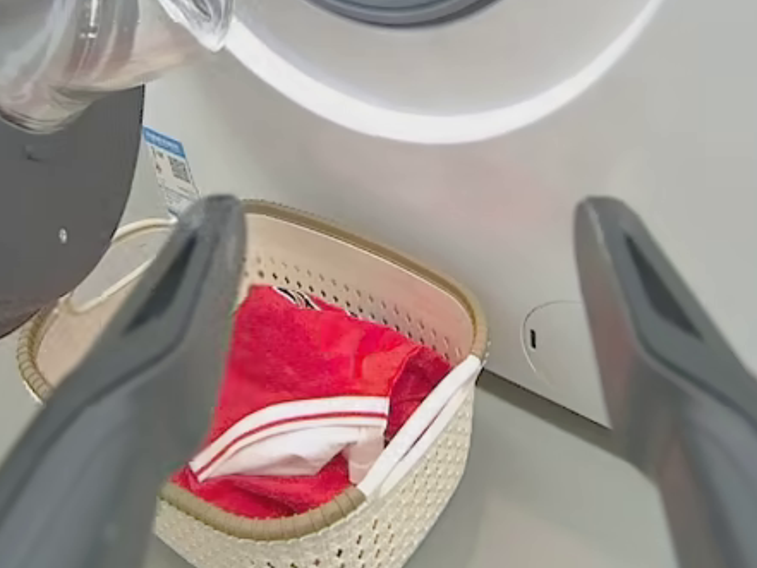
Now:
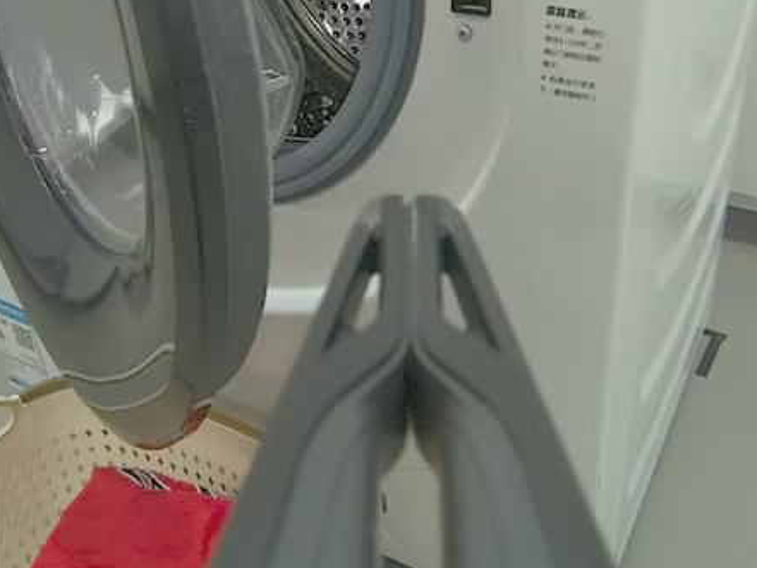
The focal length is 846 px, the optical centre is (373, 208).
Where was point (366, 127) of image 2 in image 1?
out of view
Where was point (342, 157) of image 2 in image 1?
out of view
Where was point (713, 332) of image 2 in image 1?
out of view
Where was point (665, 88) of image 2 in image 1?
out of view
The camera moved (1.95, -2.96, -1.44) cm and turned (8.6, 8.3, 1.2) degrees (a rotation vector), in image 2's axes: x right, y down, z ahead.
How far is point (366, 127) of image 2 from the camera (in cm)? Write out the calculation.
Match in image 1: out of view, so can't triangulate
Estimated depth ≈ 47.8 cm
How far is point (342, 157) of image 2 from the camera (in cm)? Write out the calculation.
Match in image 1: out of view, so can't triangulate
Estimated depth ≈ 49.3 cm
